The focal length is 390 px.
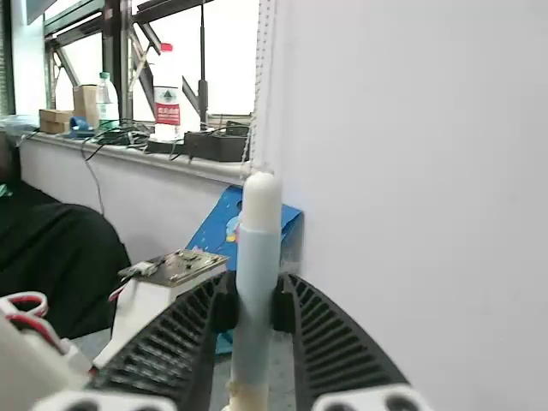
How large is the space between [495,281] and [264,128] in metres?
0.422

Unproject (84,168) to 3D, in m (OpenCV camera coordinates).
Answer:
(-0.670, -0.128, 1.313)

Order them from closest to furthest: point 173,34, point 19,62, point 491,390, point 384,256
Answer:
point 491,390
point 384,256
point 173,34
point 19,62

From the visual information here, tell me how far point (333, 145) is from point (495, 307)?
0.295m

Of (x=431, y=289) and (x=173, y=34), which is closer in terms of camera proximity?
(x=431, y=289)

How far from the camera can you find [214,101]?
1172mm

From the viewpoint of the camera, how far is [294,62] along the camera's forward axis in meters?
0.611

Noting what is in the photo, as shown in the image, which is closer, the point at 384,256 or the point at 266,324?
the point at 266,324

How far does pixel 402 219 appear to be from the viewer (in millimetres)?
505

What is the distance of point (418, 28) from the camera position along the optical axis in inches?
18.44

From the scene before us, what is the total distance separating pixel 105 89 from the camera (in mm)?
1485

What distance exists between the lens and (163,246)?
0.962 metres

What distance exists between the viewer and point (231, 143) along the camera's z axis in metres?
0.794

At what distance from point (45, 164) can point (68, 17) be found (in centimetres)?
70.5

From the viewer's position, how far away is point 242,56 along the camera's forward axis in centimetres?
108.8

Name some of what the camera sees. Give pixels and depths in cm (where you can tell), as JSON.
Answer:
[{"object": "window sill", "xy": [128, 151]}, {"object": "pen", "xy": [258, 241], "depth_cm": 11.9}, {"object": "white wall", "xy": [411, 171], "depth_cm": 49.1}]

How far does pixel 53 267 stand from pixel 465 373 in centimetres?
88.9

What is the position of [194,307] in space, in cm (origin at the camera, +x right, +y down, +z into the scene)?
(-2.5, 2.9, 10.9)
